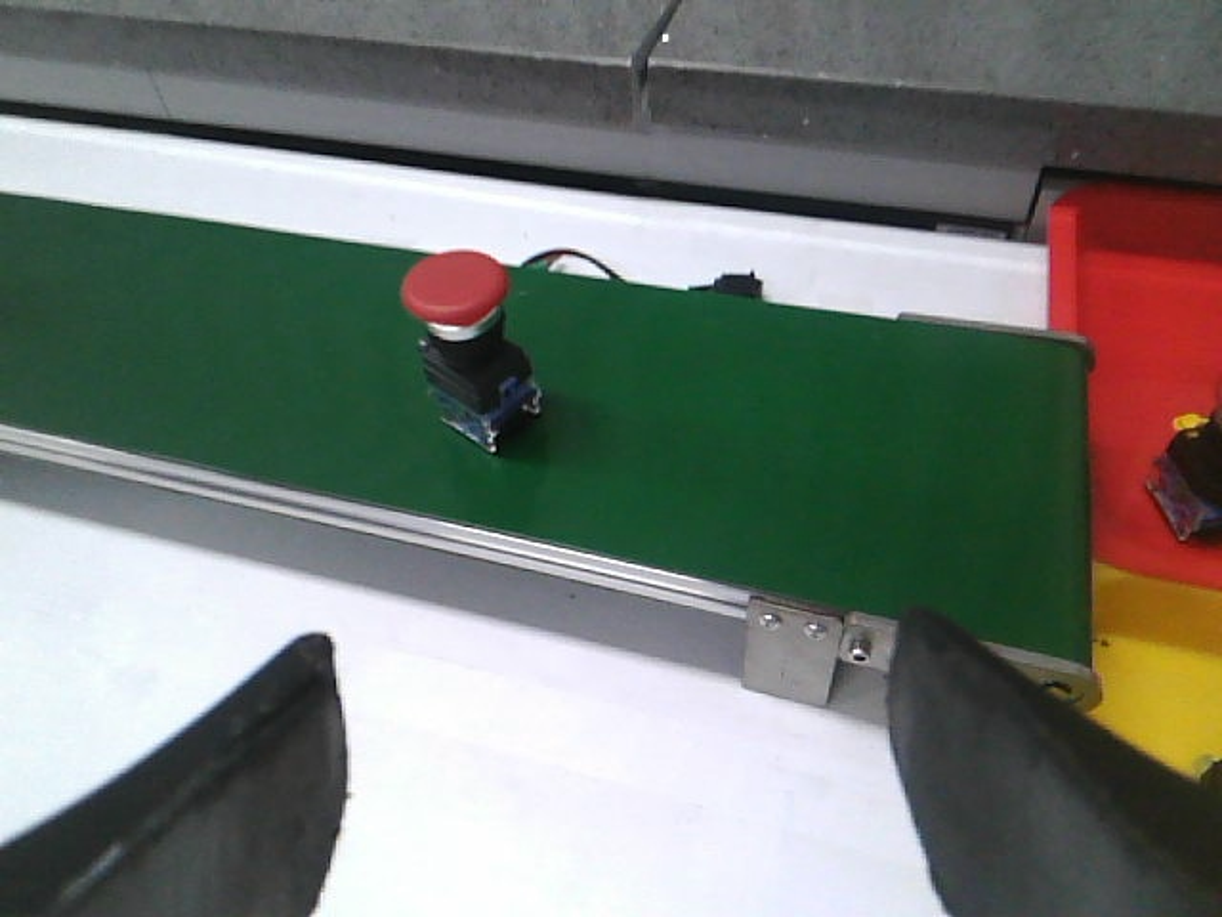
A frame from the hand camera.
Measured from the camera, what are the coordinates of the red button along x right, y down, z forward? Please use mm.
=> (-52, -51, 319)
